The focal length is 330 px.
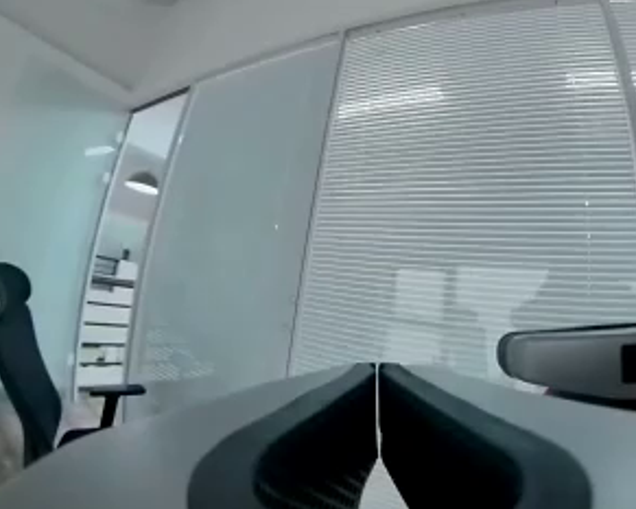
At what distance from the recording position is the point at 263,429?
76 mm

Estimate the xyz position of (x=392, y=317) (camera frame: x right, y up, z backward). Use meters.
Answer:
(0.230, -0.204, -1.024)

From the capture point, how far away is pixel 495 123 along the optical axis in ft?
3.025

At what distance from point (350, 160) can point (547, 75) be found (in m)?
0.776

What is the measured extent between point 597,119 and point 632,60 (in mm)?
280

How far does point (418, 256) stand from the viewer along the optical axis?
1008 mm

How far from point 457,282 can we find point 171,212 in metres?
1.525

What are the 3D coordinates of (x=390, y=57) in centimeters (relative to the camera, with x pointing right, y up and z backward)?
(28.0, 80.9, -118.3)

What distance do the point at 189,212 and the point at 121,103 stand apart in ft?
5.007

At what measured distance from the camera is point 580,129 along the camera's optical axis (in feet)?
2.515

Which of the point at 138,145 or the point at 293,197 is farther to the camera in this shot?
the point at 138,145

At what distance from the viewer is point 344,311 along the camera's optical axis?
111.7cm

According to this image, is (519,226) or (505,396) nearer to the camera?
(505,396)

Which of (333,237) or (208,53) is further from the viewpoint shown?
(208,53)

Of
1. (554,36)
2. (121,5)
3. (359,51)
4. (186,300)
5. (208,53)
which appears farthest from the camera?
(121,5)

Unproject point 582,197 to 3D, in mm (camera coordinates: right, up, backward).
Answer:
(755, 145, -755)

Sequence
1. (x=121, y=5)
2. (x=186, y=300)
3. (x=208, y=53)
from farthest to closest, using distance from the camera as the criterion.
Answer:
1. (x=121, y=5)
2. (x=208, y=53)
3. (x=186, y=300)

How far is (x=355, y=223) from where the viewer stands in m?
1.151

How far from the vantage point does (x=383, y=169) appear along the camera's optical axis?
112.2cm

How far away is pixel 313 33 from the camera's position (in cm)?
140.5

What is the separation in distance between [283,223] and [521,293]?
2.960ft

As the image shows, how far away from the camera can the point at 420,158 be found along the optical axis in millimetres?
1050

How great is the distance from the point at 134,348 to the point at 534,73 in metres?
2.279
